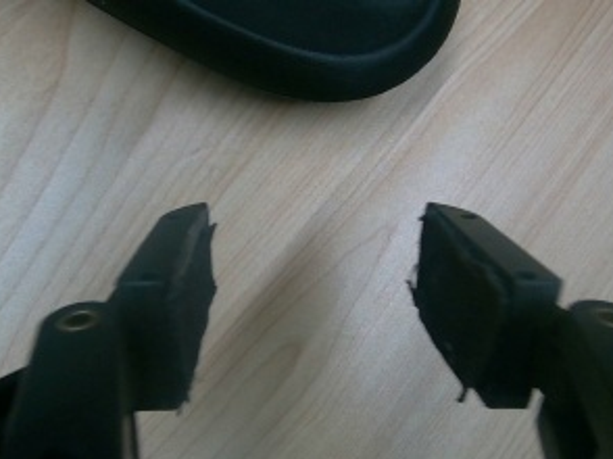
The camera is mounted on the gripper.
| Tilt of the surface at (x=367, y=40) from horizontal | 12 degrees |
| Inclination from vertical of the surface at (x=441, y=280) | 1 degree |
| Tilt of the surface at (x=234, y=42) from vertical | 55 degrees |
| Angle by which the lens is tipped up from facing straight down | 11 degrees |
